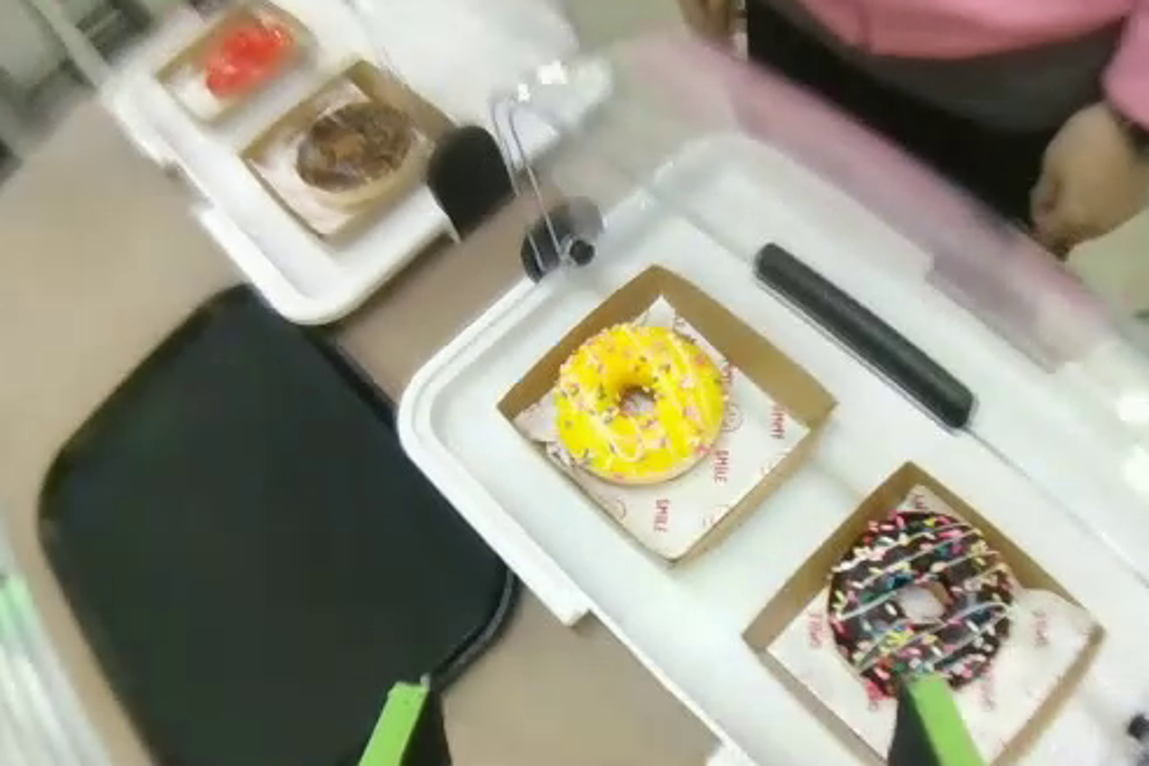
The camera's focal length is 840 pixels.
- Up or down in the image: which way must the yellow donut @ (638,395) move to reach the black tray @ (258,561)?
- down
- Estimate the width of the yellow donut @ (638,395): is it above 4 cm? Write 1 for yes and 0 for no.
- 1
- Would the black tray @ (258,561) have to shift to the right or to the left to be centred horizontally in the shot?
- right
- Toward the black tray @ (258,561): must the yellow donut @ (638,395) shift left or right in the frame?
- left
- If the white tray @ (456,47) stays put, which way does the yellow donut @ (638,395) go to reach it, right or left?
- left
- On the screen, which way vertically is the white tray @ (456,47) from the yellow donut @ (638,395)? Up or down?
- up
